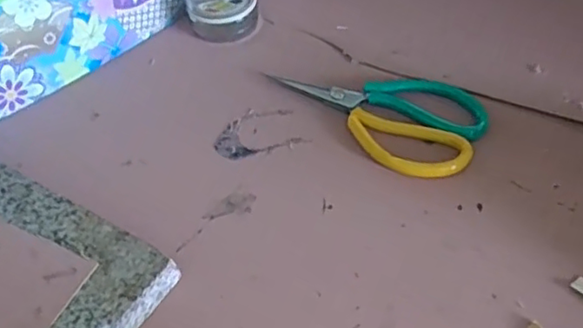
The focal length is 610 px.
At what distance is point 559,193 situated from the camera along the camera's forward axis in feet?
1.469

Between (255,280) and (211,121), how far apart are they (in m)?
0.165

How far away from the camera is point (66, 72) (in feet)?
1.841

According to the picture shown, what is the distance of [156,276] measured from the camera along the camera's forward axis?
392 mm

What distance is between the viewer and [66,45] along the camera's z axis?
54.7 cm

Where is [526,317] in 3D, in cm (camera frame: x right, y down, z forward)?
(14.7, 9.6, 38.2)

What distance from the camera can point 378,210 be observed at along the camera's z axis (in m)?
0.450

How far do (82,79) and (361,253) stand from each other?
0.321 metres

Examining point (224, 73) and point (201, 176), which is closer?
point (201, 176)

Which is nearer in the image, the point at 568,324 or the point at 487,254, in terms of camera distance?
the point at 568,324

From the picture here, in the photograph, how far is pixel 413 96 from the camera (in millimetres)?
513

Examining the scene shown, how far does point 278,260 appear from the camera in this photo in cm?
42.4

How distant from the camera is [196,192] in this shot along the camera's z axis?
0.472 m

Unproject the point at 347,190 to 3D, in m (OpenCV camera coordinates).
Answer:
(0.043, 0.020, 0.463)

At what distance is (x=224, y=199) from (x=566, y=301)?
0.245 m

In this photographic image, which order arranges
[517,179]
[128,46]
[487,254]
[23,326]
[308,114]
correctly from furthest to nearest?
[128,46]
[308,114]
[517,179]
[487,254]
[23,326]

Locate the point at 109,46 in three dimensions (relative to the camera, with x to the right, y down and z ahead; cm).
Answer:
(-17.4, -11.2, 58.1)

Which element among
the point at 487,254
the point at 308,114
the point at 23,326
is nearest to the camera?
the point at 23,326

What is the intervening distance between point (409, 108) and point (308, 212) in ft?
0.429

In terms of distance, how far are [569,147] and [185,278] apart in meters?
0.308

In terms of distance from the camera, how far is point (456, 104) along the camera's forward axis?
50.2 cm

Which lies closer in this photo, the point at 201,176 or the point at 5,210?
the point at 5,210

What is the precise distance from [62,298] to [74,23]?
10.64 inches
